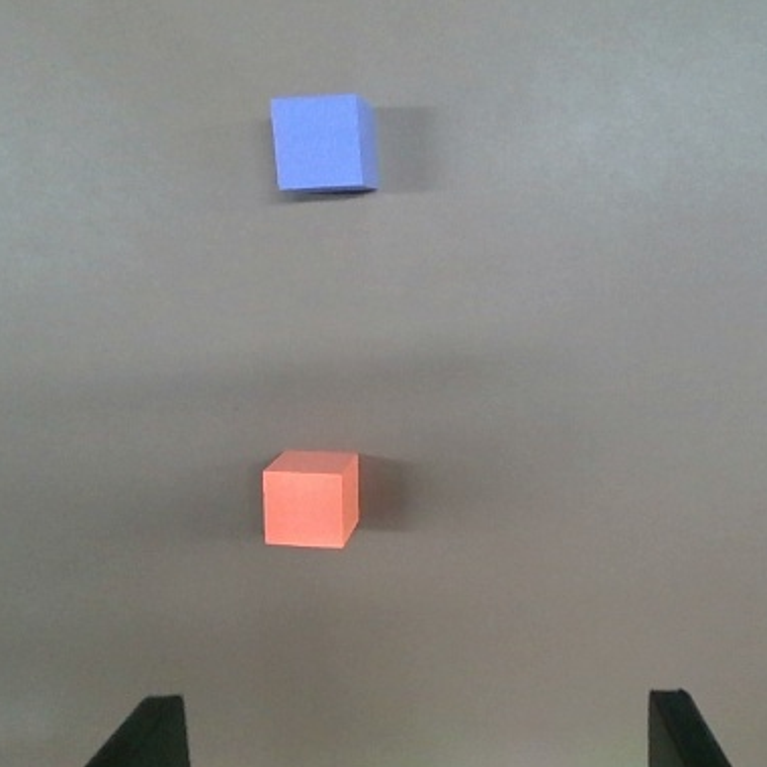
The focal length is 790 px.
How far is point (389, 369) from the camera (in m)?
0.64
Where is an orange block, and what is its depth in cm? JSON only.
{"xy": [310, 486], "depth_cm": 60.0}
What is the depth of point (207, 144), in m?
0.60
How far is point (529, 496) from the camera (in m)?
0.66
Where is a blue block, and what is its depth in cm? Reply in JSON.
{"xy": [324, 134], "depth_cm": 53.4}
